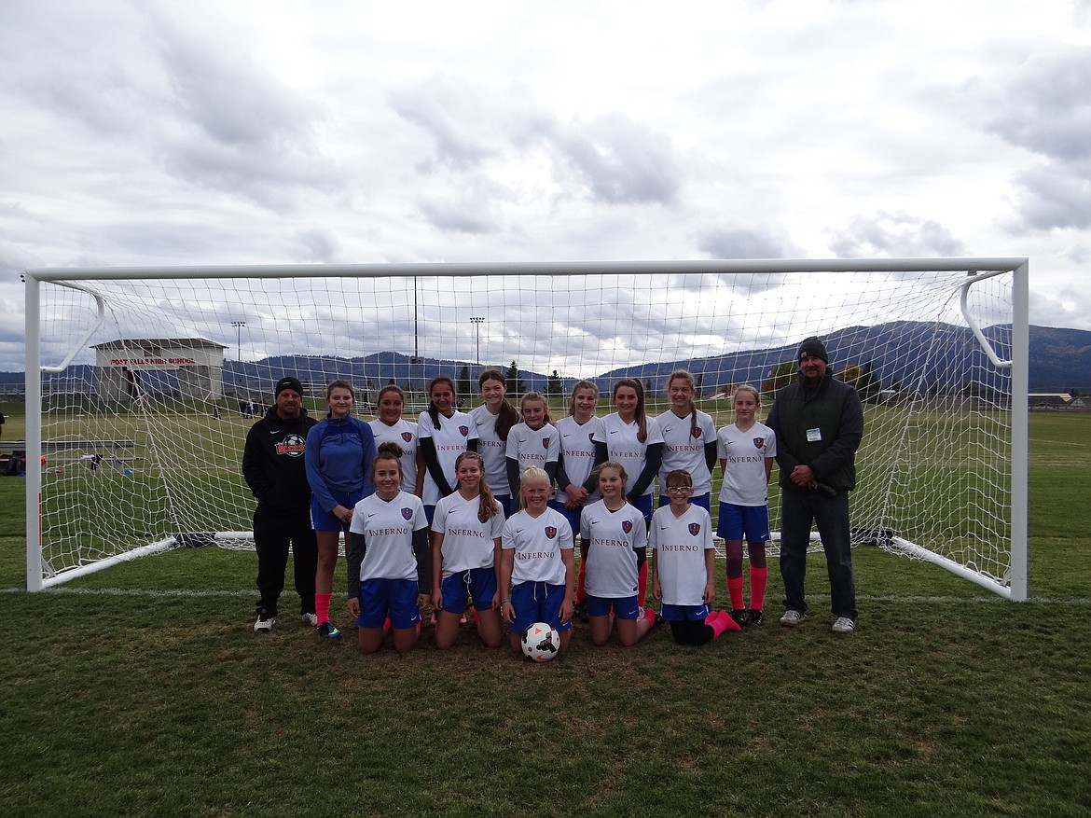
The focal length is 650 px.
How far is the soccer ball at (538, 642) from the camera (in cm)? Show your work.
Edges: (521, 643), (560, 643)
Real span ≈ 23.7 cm
Apparent span = 560 - 521 = 39 px
Depth = focal length × real span / apparent span = 650 × 23.7 / 39 = 395.0 cm
